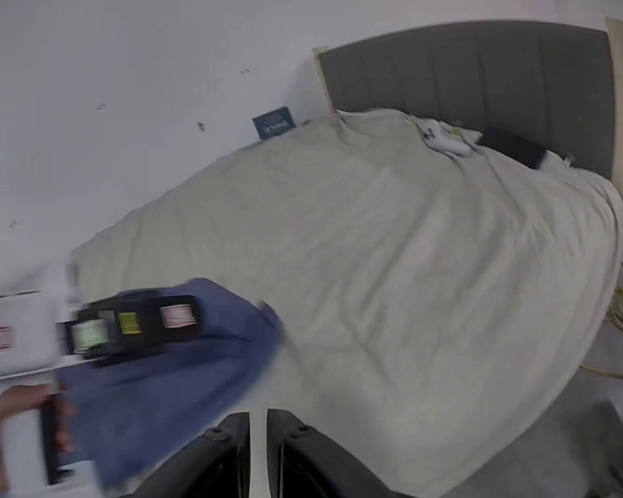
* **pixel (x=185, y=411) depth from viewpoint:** 25.4 centimetres.
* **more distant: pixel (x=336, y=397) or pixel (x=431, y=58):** Pixel (x=431, y=58).
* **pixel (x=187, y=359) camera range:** 30.4 centimetres.
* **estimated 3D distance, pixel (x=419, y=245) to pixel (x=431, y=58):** 62.2 centimetres.
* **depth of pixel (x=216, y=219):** 63.1 centimetres.
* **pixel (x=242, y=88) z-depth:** 113.0 centimetres.
